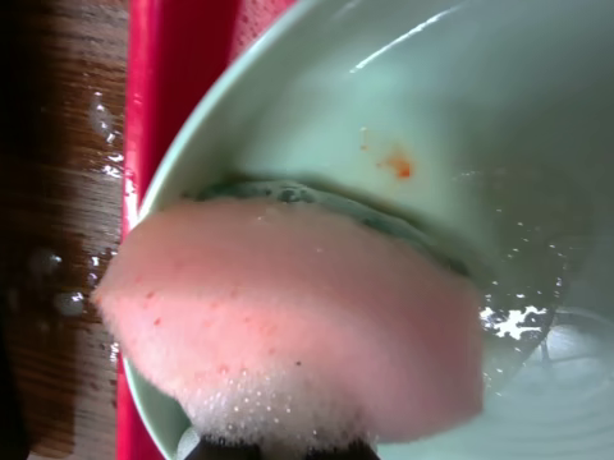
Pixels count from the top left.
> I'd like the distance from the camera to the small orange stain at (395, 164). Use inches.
About 3.0 in.
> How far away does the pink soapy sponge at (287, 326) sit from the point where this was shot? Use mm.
65 mm from the camera.
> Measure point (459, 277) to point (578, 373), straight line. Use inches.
Around 1.6 in.
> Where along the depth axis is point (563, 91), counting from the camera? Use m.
0.067 m, roughly.
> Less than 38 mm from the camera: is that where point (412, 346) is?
No.
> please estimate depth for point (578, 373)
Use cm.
It's roughly 9.7 cm from the lens.
